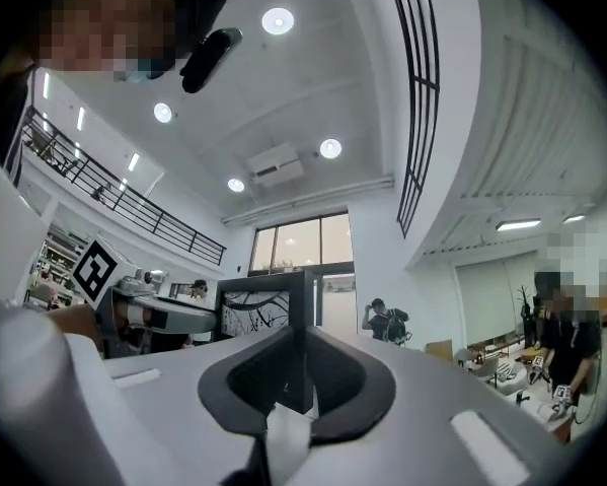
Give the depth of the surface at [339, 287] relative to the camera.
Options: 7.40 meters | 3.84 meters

3.84 meters

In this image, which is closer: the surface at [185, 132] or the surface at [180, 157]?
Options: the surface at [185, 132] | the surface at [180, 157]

the surface at [185, 132]

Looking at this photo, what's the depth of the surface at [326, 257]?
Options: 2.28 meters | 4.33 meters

4.33 meters

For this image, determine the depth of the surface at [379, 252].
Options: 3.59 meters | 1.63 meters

3.59 meters

